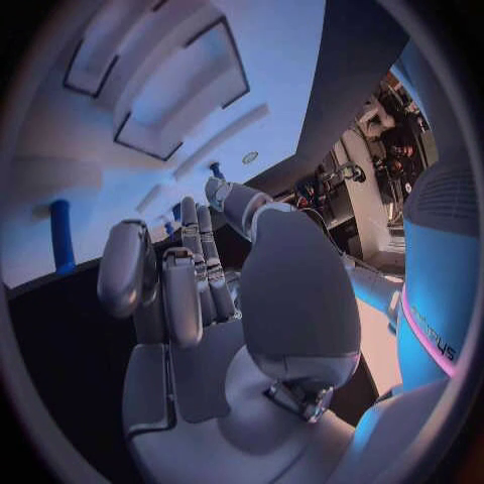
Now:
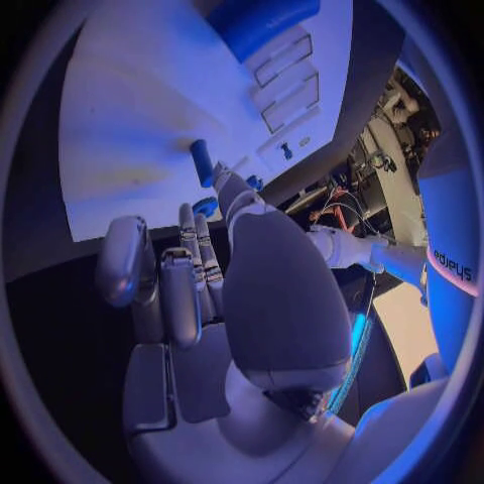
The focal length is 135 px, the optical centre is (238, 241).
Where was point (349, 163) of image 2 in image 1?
[317, 176]
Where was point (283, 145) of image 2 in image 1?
[213, 165]
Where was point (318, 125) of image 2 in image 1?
[270, 134]
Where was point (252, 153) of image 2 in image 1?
[165, 181]
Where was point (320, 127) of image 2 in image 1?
[274, 137]
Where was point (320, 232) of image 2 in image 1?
hidden
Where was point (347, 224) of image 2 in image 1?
hidden
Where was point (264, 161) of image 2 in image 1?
[191, 186]
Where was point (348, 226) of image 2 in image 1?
hidden
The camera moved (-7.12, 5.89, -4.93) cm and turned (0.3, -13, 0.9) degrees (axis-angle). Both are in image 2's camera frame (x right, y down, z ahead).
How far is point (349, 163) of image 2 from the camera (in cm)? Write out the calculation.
Match in image 1: (317, 176)
Lens distortion: too large to triangulate
Depth ≈ 46.7 cm
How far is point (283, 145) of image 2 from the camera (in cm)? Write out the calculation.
Match in image 1: (213, 165)
Lens distortion: too large to triangulate
Depth ≈ 19.3 cm
